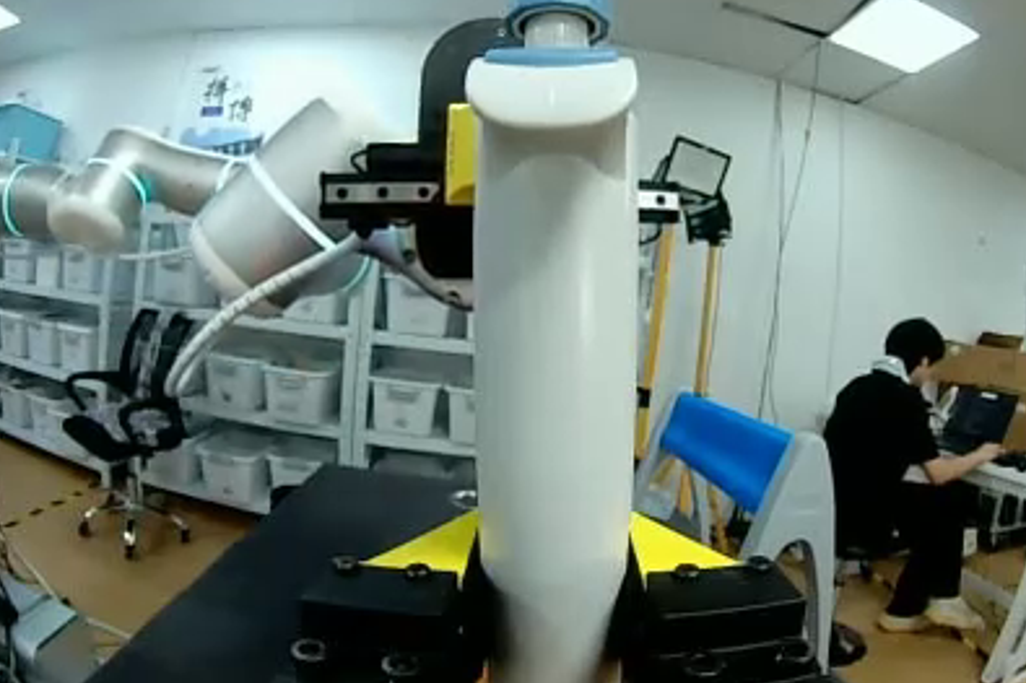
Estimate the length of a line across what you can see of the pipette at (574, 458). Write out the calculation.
Actual size ≈ 2.2 cm
Edge pixels: (476, 458), (632, 458)
Size in the image = 632 - 476 = 156 px
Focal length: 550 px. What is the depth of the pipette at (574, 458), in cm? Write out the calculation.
Distance from the camera = focal length · actual size / size in the image = 550 · 2.2 / 156 = 7.8 cm
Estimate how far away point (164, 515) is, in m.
1.79
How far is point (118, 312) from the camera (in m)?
2.10
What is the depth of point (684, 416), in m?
0.59
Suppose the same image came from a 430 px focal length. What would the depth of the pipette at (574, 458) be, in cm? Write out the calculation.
Distance from the camera = focal length · actual size / size in the image = 430 · 2.2 / 156 = 6.1 cm
